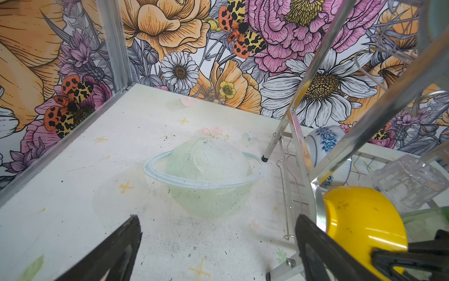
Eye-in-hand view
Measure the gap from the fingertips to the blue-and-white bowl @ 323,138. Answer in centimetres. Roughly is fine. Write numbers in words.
Twenty-seven centimetres
